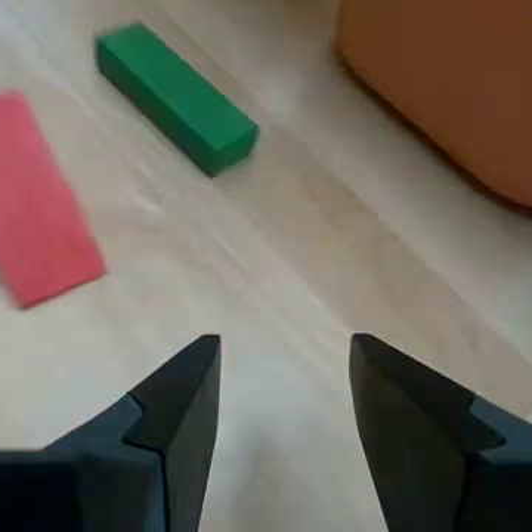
Distance (the red block seen at (24, 213), the green bar seen at (212, 130)): 7.4 centimeters
the green bar seen at (212, 130) width across: 2.6 centimeters
the green bar seen at (212, 130) maximum length: 7.6 centimeters
